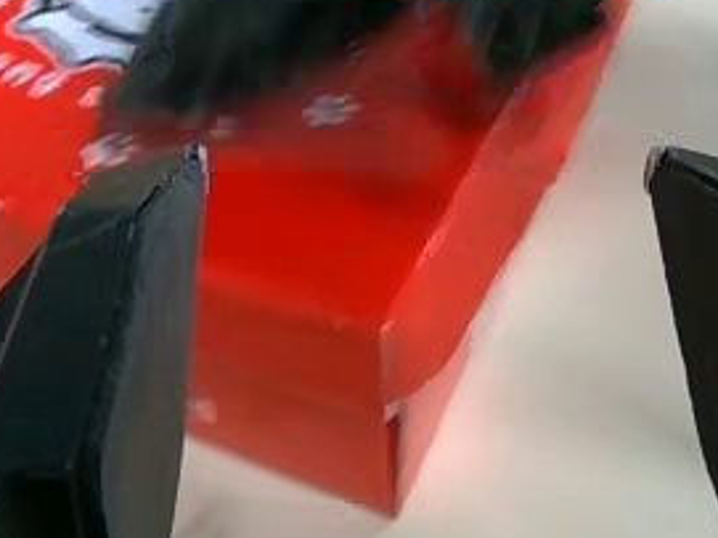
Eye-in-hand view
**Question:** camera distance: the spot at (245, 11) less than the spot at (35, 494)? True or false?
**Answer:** false

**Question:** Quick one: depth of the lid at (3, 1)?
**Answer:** approx. 25.7 cm

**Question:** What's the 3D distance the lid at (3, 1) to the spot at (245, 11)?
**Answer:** approx. 9.7 cm

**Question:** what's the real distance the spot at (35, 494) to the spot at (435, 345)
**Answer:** approx. 16.6 cm

